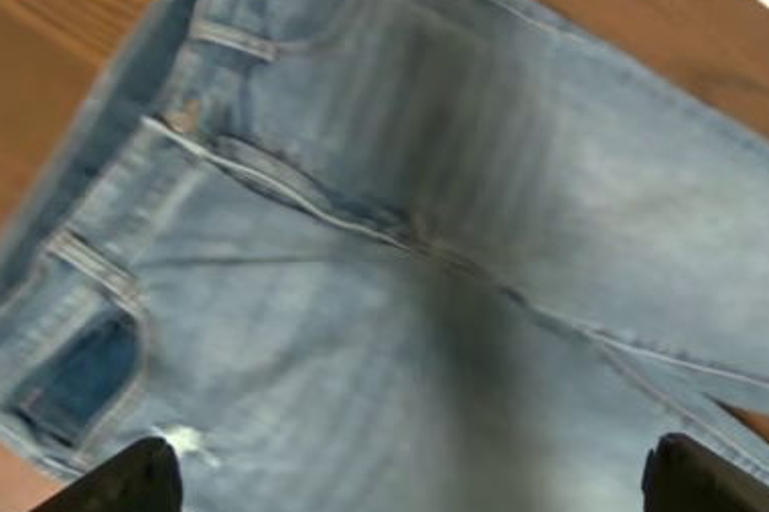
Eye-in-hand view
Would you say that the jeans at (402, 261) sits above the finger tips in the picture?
Yes.
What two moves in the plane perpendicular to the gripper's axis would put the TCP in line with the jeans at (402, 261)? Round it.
Left: 0.01 meters, down: 0.13 meters.
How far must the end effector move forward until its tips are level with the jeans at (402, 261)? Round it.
Approximately 0.31 meters.
